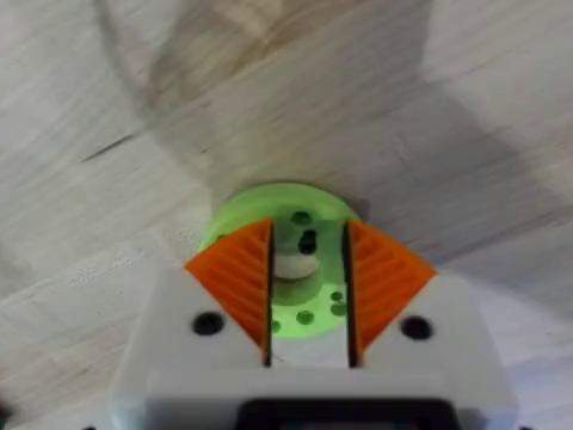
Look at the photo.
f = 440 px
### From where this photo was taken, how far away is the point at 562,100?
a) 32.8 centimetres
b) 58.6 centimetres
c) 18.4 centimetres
c

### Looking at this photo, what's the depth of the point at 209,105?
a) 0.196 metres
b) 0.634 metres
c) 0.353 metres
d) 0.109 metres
a

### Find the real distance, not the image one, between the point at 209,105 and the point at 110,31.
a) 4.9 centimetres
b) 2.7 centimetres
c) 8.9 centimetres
a

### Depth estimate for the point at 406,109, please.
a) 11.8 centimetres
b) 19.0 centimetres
b

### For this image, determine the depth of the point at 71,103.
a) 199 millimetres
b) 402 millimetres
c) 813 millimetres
a

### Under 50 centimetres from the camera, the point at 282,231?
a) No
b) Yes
b

